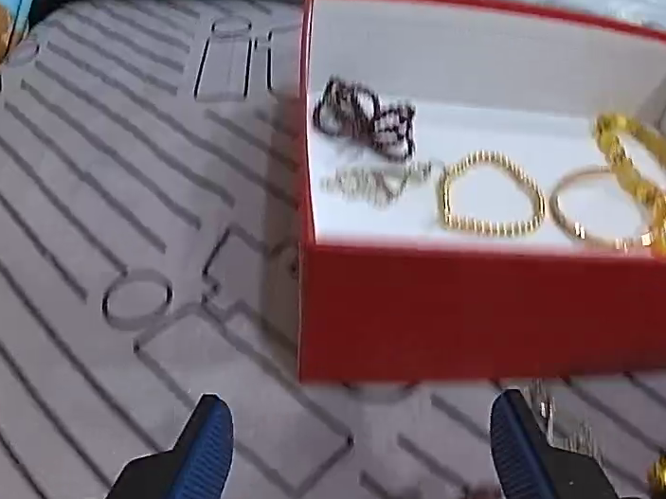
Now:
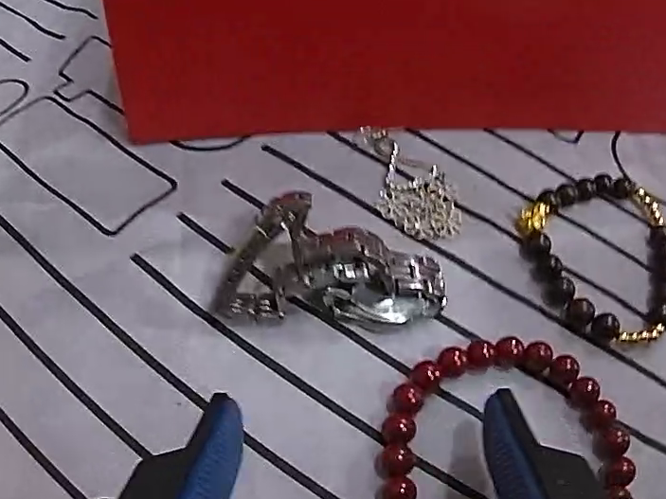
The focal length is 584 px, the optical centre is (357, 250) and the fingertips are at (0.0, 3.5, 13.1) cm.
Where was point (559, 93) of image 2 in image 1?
out of view
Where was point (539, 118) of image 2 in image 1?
out of view
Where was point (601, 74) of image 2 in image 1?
out of view
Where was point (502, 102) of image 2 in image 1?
[639, 349]
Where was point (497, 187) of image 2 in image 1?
[636, 440]
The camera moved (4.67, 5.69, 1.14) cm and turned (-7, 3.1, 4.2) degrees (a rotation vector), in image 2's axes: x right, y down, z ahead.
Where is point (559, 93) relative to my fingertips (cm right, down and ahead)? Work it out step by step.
Match in image 1: out of view, so can't triangulate
Depth ≈ 18.5 cm
Right of the camera ≈ 6.9 cm
Down from the camera ≈ -5.3 cm
From the fingertips = (right, down, depth) - fingertips = (6.9, -5.3, 18.5) - (0.0, 3.5, 13.1) = (6.9, -8.8, 5.4) cm
Between the fingers? no
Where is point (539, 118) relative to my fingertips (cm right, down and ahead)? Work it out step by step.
Match in image 1: out of view, so can't triangulate
Depth ≈ 19.5 cm
Right of the camera ≈ 6.4 cm
Down from the camera ≈ -4.6 cm
From the fingertips = (right, down, depth) - fingertips = (6.4, -4.6, 19.5) - (0.0, 3.5, 13.1) = (6.4, -8.1, 6.4) cm
Between the fingers? no
